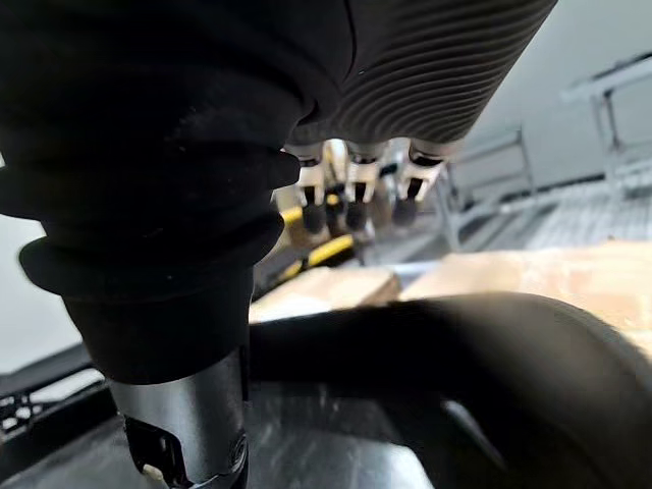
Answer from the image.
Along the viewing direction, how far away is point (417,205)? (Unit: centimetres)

14.3 centimetres.

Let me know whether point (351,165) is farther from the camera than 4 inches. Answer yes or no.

Yes.

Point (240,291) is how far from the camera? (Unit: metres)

0.069 metres.

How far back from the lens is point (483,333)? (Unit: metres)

0.141 metres.

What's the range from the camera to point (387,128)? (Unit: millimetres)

94 millimetres.

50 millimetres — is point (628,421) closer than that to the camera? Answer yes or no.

No.

